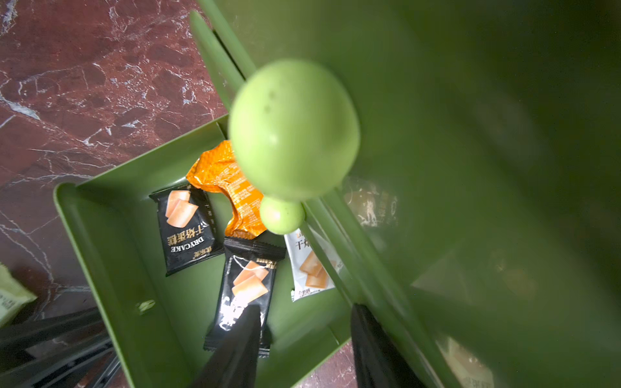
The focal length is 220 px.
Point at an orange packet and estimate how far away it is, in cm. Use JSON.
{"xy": [216, 175], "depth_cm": 20.0}
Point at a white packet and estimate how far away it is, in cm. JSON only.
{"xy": [298, 247], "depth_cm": 19.4}
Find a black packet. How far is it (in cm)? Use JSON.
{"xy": [190, 244], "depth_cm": 19.3}
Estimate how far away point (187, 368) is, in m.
0.179
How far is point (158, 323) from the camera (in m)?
0.172
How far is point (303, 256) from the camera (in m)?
0.194
